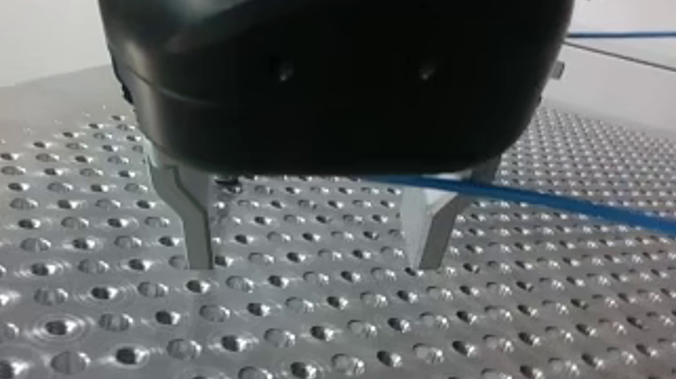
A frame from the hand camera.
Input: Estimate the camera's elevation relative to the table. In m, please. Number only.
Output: 0.102
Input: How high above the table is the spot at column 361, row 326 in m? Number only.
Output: 0.000
